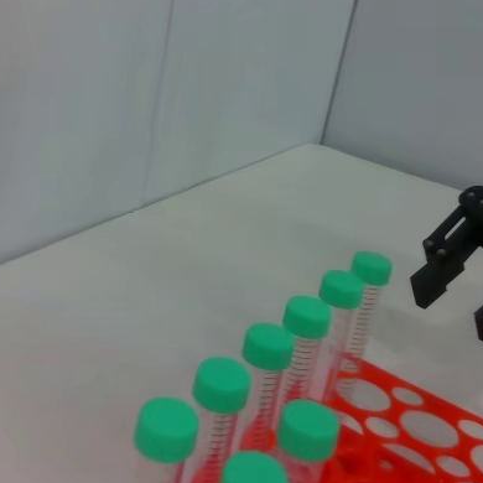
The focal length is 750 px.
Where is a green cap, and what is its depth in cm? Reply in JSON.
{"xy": [310, 426], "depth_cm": 27.1}
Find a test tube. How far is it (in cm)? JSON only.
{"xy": [268, 346], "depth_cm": 31.1}
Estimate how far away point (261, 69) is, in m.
0.814
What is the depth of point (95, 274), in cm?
57.1
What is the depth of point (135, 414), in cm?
43.0
